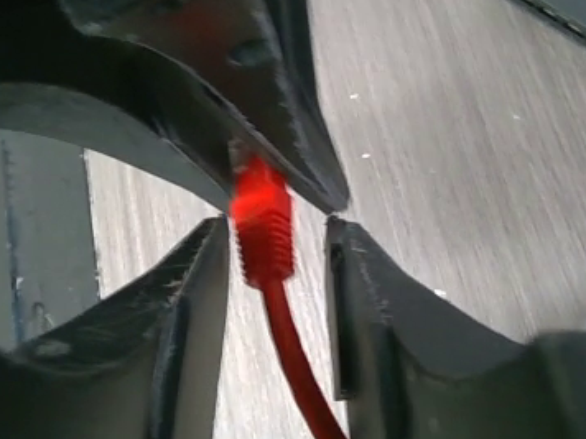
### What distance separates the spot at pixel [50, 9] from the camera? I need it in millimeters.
Depth: 107 millimeters.

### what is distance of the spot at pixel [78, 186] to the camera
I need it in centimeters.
Around 40.1 centimeters.

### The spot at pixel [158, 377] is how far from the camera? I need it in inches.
I'd say 2.8 inches.

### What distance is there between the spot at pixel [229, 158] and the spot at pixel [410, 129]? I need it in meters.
~0.191 meters

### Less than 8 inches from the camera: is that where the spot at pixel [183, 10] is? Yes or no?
Yes.

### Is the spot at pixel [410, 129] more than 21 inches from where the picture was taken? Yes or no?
No.

